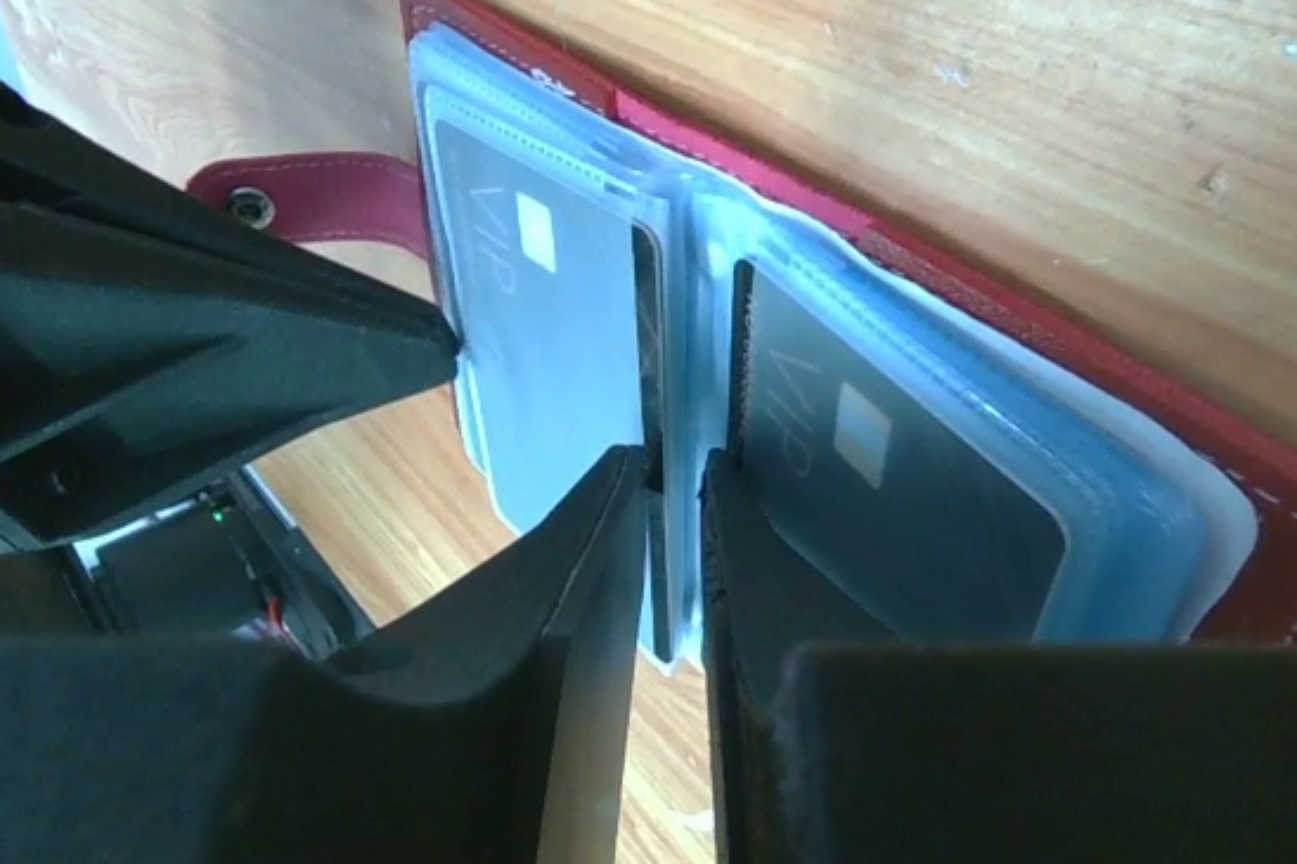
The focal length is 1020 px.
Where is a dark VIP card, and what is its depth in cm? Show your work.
Position in the image: (888, 503)
Edges: (734, 369), (1035, 627)
Size in the image = √((1035 - 734)² + (627 - 369)²) = 396 px
Real size ≈ 4.9 cm
Distance = focal length × real size / size in the image = 1020 × 4.9 / 396 = 12.6 cm
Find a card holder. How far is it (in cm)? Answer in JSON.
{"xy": [1089, 432], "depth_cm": 9.7}
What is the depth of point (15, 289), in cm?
15.0
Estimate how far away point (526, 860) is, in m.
0.064
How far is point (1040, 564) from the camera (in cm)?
10.1
